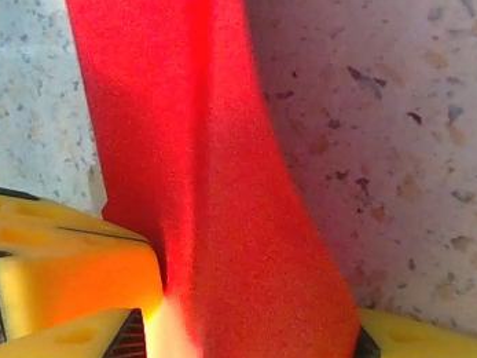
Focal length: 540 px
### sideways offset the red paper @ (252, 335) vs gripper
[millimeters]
2 mm to the right

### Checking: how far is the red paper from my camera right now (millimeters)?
84 mm

